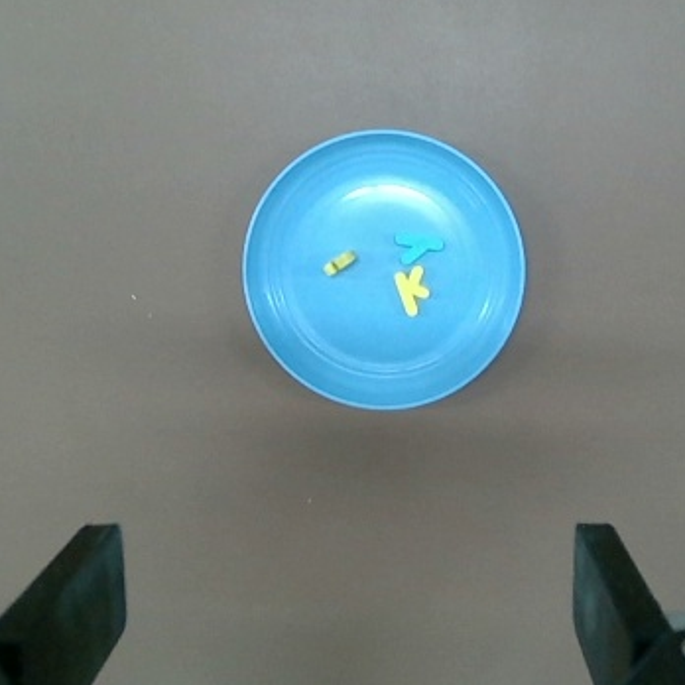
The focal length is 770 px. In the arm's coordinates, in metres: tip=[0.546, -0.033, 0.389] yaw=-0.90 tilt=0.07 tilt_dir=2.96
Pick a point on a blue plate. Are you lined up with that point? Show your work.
Blue plate: at (353, 343)
Going straight down, the gripper lands at: (412, 268)
Gap right in the picture ≈ -0.044 m
Gap up in the picture ≈ -0.053 m
Picture right, in the arm's axes = (cos(yaw), sin(yaw)) = (cos(-0.90), sin(-0.90)) = (0.622, -0.783)
Picture up, in the arm's axes = (-sin(yaw), cos(yaw)) = (0.783, 0.622)
Move = gap right × picture right + gap up × picture up = -0.044 × (0.622, -0.783) + (-0.053) × (0.783, 0.622) = (-0.069, 0.001) m
New position = tip + move = (0.546, -0.033) + (-0.069, 0.001) = (0.477, -0.032) m
Distance to move = √((-0.069)² + 0.001²) = 0.069 m
Lined up (within 0.02 m)? 0.069 ≥ 0.02, so no
